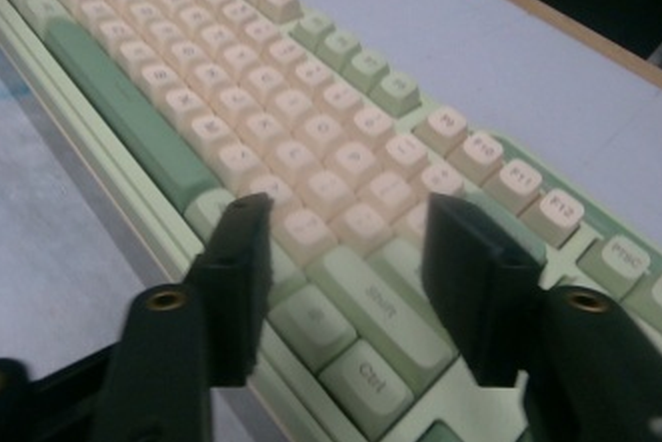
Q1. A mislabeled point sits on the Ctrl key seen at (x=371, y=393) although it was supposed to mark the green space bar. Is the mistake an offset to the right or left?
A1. Right

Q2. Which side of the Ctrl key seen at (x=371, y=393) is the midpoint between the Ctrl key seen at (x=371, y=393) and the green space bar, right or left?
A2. Left

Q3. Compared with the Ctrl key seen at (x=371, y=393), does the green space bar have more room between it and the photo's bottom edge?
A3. Yes

